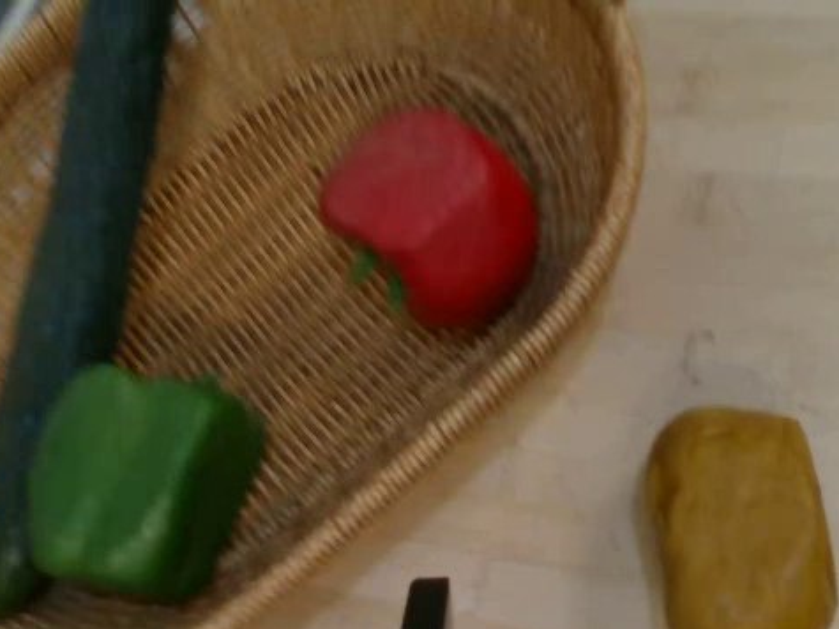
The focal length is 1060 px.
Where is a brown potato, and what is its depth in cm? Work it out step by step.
Pixel: (739, 539)
Opposite edges: (659, 561), (828, 522)
Size in the image = √((828 − 659)² + (561 − 522)²) = 173 px
Physical size ≈ 5.4 cm
Depth = focal length × physical size ÷ size in the image = 1060 × 5.4 ÷ 173 = 33.1 cm
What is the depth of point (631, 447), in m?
0.40
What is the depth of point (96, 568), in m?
0.36
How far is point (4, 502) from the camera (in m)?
0.40
